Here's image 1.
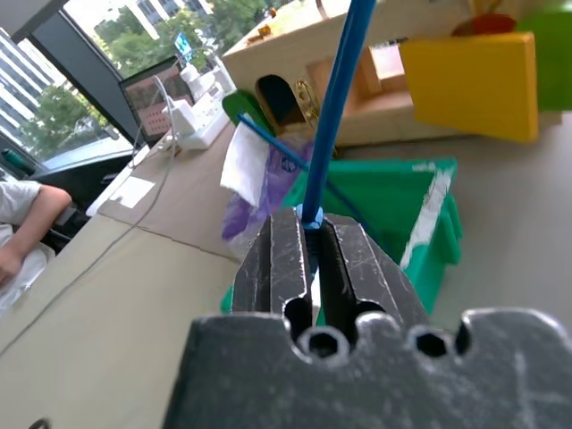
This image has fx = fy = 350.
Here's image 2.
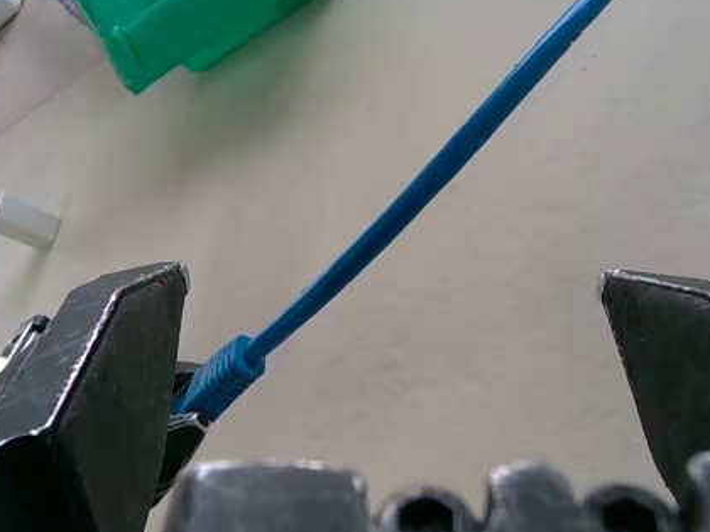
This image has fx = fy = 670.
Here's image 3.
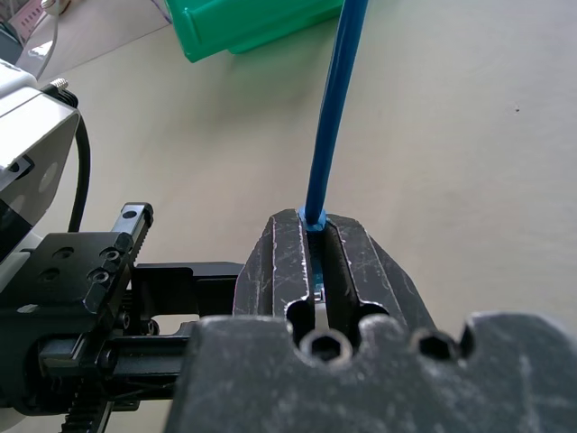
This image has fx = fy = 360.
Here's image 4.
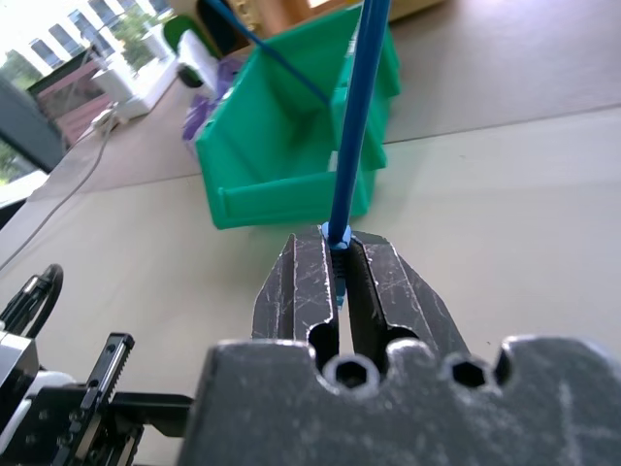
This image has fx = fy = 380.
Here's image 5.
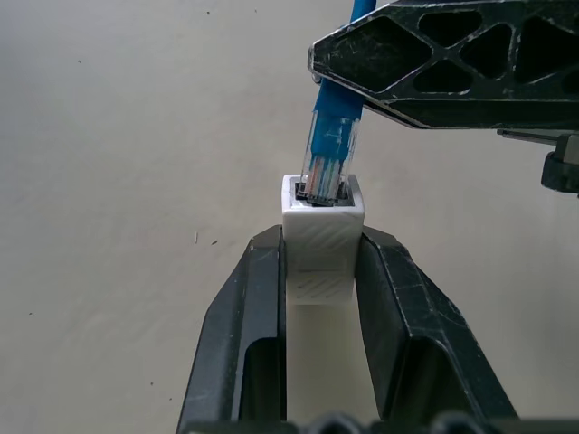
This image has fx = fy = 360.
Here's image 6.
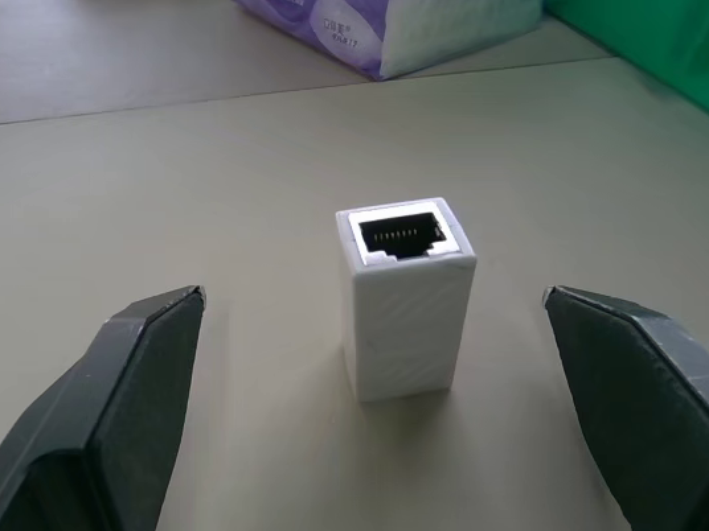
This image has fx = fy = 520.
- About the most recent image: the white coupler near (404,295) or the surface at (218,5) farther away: the surface at (218,5)
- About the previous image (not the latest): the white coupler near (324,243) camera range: 89 millimetres
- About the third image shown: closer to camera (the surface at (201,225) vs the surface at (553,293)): the surface at (553,293)
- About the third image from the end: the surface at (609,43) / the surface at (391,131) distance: 152 millimetres
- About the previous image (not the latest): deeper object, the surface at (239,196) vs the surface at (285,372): the surface at (239,196)
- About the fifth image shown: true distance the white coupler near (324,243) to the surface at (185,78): 86 millimetres
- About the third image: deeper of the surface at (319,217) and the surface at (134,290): the surface at (134,290)
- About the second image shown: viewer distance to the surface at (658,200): 159 millimetres
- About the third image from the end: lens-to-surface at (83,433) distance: 166 millimetres
